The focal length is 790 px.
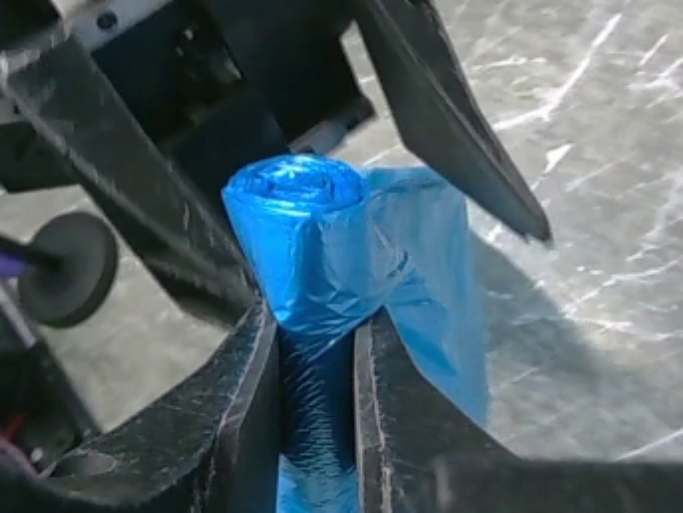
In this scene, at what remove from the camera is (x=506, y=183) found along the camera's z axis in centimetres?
21.8

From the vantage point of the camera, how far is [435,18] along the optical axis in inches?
8.80

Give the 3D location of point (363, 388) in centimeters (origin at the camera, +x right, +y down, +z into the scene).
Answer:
(0.3, 1.7, 10.2)

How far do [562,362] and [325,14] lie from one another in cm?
36.7

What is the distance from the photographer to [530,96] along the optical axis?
1.991 ft

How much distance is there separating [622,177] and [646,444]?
18.5 centimetres

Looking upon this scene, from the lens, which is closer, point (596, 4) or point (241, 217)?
point (241, 217)

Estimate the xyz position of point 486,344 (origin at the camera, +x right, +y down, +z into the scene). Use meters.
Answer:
(0.104, 0.063, 0.563)

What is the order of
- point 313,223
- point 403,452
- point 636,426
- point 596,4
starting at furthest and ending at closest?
point 596,4 → point 636,426 → point 313,223 → point 403,452

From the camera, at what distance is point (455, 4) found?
2.176 feet

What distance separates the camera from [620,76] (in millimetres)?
580

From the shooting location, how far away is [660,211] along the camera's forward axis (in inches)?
21.19

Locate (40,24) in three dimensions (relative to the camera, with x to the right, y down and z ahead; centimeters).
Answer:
(-10.5, -8.1, 26.9)

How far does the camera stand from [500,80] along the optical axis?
2.041 ft

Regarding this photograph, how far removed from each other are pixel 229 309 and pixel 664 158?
1.359 feet

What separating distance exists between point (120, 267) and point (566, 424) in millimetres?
427

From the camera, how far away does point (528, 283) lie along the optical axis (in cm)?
56.3

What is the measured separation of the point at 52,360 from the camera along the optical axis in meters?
0.733

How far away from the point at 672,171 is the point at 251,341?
0.494 meters

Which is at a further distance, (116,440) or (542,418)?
(542,418)

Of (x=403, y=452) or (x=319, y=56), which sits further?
(x=319, y=56)

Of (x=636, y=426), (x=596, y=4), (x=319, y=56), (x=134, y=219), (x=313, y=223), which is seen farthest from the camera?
(x=596, y=4)
